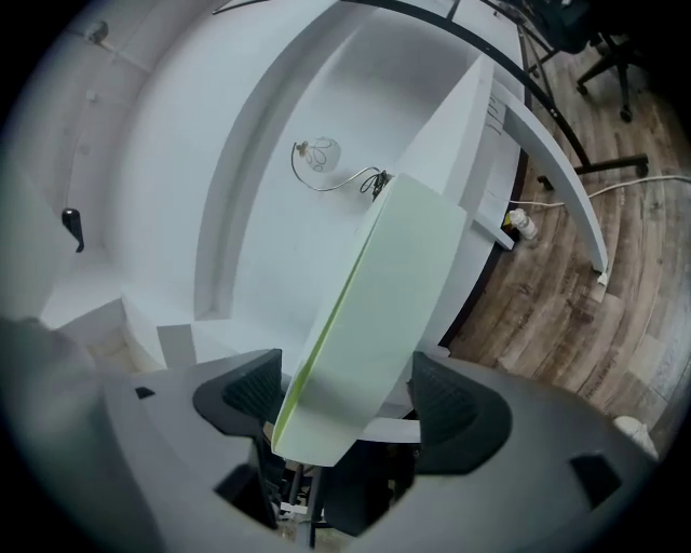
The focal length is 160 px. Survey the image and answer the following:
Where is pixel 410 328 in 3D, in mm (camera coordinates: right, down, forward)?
(31, 27, 73)

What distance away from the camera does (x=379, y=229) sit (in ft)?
0.230

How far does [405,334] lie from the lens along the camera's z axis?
0.074 meters

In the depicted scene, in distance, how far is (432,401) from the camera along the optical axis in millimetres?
61

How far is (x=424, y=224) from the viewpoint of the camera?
2.95 inches

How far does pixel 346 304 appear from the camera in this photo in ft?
0.236

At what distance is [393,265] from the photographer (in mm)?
71

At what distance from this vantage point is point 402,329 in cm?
7.4

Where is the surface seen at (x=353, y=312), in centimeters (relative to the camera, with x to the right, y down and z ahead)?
(0.4, 1.8, 7.2)

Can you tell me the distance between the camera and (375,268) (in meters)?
0.071

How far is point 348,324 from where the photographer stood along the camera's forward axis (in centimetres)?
7.3
